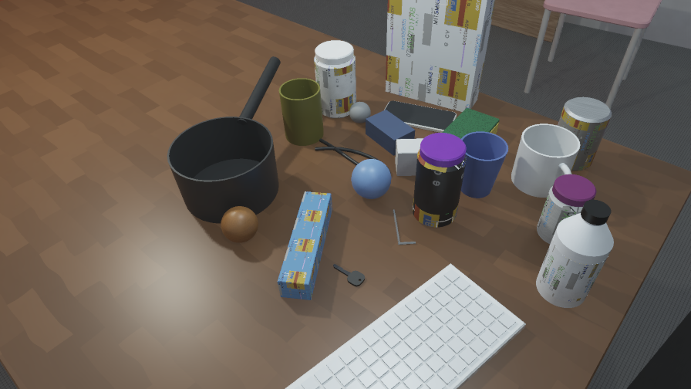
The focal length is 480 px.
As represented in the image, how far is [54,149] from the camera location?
0.955 metres

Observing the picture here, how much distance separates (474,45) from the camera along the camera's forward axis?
35.30 inches

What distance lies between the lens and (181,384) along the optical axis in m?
0.599

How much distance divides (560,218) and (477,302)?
0.176m

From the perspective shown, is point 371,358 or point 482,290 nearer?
point 371,358

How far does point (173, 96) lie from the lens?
1083 millimetres

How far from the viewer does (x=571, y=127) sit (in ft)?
2.642

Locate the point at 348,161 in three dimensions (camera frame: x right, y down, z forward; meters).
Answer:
(0.005, -0.061, 0.898)

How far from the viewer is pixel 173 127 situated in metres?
0.995

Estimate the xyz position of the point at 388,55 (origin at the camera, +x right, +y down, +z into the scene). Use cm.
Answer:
(8.9, -28.8, 100.4)

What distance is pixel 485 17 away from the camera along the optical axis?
0.862m

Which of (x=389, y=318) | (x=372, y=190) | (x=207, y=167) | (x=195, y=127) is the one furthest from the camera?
(x=207, y=167)

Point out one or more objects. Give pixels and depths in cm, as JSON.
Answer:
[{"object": "ball", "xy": [371, 178], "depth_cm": 77.8}, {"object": "can", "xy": [585, 126], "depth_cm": 79.0}, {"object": "jar", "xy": [564, 203], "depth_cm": 67.7}]

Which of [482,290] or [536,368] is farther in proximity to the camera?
[482,290]

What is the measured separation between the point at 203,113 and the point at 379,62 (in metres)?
0.427

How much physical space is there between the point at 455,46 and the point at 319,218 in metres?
0.438

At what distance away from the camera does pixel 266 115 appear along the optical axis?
1016 mm

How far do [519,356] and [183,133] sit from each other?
2.026 feet
